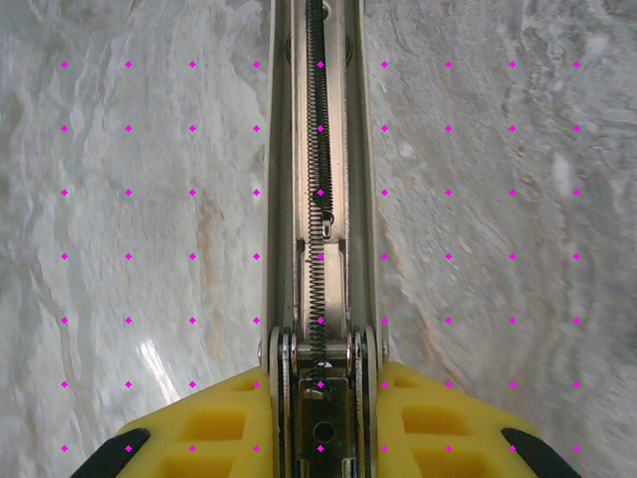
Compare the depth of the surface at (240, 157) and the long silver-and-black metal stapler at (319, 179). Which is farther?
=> surface at (240, 157)
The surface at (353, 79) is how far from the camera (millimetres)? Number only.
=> 95
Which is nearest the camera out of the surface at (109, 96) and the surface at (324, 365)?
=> surface at (324, 365)
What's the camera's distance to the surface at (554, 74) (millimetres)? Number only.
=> 295
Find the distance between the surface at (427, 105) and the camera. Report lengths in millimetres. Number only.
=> 296
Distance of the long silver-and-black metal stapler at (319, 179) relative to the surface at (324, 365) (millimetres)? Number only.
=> 39
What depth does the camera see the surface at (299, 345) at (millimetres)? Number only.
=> 78
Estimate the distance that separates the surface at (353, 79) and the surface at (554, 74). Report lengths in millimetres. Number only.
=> 278
